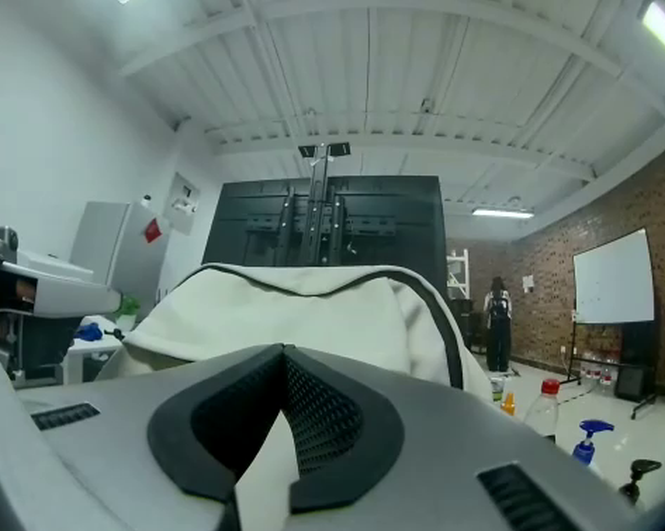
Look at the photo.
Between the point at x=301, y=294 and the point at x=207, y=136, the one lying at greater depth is the point at x=207, y=136.
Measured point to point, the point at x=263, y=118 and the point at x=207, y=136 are 86.1 cm apart.
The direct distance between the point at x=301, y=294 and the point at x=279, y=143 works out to 258.1 cm.
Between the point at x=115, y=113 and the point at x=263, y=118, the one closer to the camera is the point at x=115, y=113.
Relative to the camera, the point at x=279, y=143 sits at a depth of 226.3 cm.
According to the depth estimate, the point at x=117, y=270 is 95.1 cm from the camera.
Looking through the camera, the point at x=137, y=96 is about 112.6 cm away.
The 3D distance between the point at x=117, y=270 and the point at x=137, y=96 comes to 181.1 cm.
